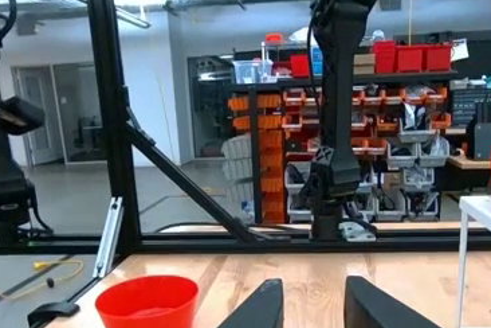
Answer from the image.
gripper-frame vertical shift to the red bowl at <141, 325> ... down by 21.2 cm
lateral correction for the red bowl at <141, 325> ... left
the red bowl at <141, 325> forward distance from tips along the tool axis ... 29.6 cm
